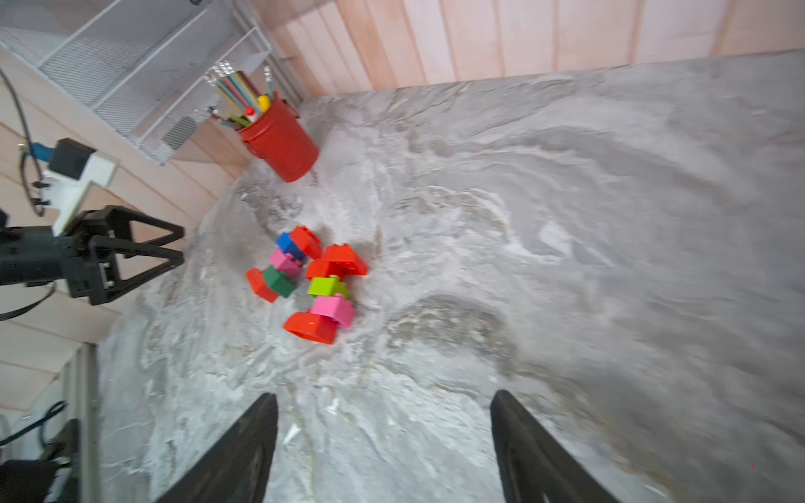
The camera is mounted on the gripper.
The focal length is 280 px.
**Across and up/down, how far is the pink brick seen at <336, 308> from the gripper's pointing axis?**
left by 5.4 centimetres, then down by 9.4 centimetres

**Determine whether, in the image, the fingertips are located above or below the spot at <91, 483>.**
above

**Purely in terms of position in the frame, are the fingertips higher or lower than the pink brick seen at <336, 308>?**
lower

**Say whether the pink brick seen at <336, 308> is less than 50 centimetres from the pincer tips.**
yep

